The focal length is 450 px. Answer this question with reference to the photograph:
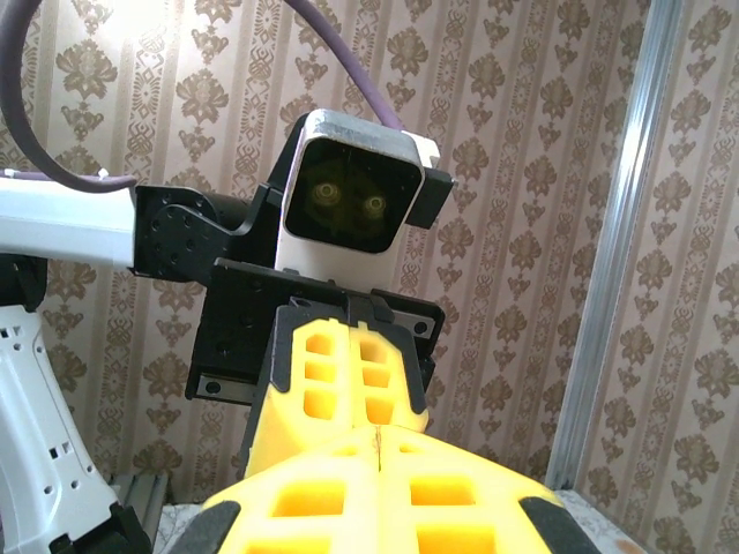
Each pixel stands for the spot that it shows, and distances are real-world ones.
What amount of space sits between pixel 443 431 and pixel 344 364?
0.742 m

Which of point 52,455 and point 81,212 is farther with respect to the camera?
point 52,455

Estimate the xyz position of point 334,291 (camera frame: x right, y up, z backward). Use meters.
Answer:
(-0.015, -0.006, -0.175)

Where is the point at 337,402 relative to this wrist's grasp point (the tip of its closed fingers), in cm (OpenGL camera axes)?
(-1.1, 0.0, -3.6)

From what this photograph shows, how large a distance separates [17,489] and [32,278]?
16.2 cm

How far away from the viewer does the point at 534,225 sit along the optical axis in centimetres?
80.6

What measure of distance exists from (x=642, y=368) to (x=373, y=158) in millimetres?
807

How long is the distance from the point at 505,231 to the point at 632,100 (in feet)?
1.136

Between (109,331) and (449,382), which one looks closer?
(109,331)

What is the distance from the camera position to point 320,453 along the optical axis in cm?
7.8

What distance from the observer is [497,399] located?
2.759 feet

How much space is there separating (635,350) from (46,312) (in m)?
0.932

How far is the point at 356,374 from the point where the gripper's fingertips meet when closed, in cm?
4.8

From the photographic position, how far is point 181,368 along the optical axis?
66.3cm

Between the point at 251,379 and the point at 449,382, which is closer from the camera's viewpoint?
the point at 251,379

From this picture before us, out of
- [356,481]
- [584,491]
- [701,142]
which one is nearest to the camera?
[356,481]

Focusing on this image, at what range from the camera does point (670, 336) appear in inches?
29.05

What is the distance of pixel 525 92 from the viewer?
76.1 cm

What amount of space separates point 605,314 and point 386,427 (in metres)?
0.877

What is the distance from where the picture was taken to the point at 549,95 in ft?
2.540

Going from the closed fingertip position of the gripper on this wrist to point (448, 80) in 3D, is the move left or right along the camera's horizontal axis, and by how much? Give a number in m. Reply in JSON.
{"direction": "right", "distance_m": 0.120}

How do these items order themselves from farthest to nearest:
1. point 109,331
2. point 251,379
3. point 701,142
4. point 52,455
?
point 701,142 → point 109,331 → point 52,455 → point 251,379

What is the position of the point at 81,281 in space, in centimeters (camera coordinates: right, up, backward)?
(-39.5, -0.6, -60.5)

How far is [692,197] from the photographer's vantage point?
0.731 metres

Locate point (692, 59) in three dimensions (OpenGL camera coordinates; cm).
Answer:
(54.3, 36.9, -75.8)

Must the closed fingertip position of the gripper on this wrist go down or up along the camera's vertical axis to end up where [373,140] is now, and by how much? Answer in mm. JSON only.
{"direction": "up", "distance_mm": 82}

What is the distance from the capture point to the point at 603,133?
2.685 feet
